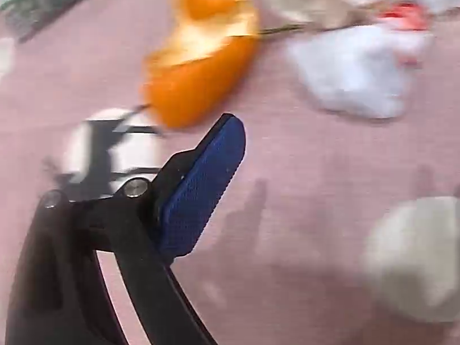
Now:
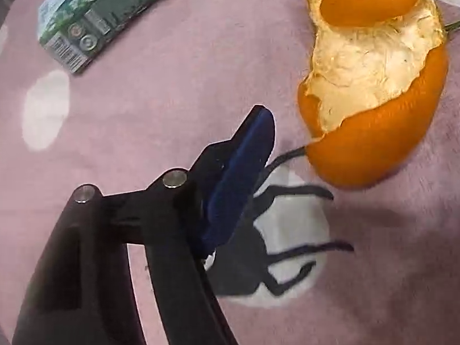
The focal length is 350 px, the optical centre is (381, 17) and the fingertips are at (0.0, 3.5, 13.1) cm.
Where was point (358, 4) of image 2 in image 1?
[197, 3]
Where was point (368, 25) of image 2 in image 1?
[203, 18]
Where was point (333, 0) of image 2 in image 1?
out of view
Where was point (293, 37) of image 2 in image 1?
[168, 28]
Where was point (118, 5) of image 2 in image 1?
out of view
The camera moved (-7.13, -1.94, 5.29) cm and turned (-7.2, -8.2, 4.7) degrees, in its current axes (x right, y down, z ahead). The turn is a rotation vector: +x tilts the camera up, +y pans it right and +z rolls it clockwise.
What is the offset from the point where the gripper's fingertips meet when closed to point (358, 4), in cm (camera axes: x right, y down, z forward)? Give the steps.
In image 1: (197, 3)
Lens distortion: too large to triangulate
Depth ~ 14.3 cm
Right of the camera = (x - centre x) * depth / focal length = (358 - 381) * 14.3 / 350 = -0.9 cm
Down from the camera = (y - centre y) * depth / focal length = (4 - 17) * 14.3 / 350 = -0.5 cm
Offset = (right, down, depth) - fingertips = (-0.9, -0.5, 14.3) - (0.0, 3.5, 13.1) = (-0.9, -4.0, 1.2) cm
Would closing now pinch that exact spot? no
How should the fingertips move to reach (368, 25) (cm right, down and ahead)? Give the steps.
In image 1: (203, 18)
Lens distortion: too large to triangulate
Depth ~ 14.6 cm
Right of the camera = (x - centre x) * depth / focal length = (368 - 381) * 14.6 / 350 = -0.5 cm
Down from the camera = (y - centre y) * depth / focal length = (25 - 17) * 14.6 / 350 = 0.3 cm
Offset = (right, down, depth) - fingertips = (-0.5, 0.3, 14.6) - (0.0, 3.5, 13.1) = (-0.5, -3.2, 1.5) cm
Would closing now pinch that exact spot? no
